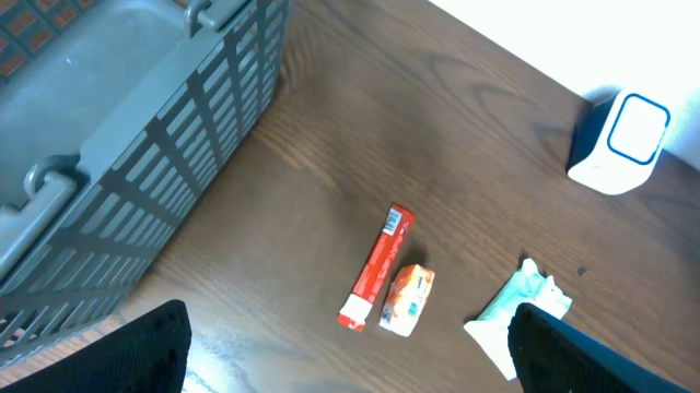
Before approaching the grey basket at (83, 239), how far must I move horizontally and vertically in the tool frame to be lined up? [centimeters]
15.9 cm left; 4.2 cm down
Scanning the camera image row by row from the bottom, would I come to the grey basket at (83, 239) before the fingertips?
no
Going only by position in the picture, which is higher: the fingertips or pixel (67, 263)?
pixel (67, 263)
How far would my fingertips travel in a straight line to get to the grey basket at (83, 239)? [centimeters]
roughly 19.4 cm
